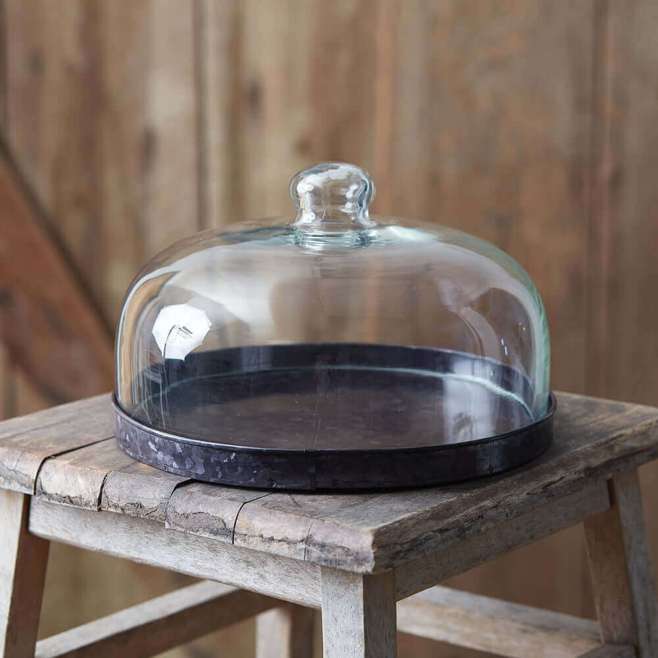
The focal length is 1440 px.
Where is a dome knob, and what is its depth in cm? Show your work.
Position in the image: (332, 197)
Edge pixels: (290, 195), (374, 197)
Size in the image = sqrt((374 - 290)^2 + (197 - 195)^2) = 84 px
Physical size ≈ 5.9 cm
Depth = focal length * physical size / size in the image = 1440 * 5.9 / 84 = 101.1 cm
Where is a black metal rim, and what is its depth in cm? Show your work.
Position in the image: (333, 459)
Edge pixels: (122, 449), (537, 456)
Size in the image = sqrt((537 - 122)^2 + (456 - 449)^2) = 415 px
Physical size ≈ 25.6 cm
Depth = focal length * physical size / size in the image = 1440 * 25.6 / 415 = 88.8 cm
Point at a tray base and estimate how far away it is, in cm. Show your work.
Position in the image: (337, 410)
Edge pixels: (117, 420), (551, 420)
Size in the image = 551 - 117 = 434 px
Physical size ≈ 28.4 cm
Depth = focal length * physical size / size in the image = 1440 * 28.4 / 434 = 94.2 cm
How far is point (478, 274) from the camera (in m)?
0.987
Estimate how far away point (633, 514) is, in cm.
106.4
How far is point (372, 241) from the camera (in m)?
0.987
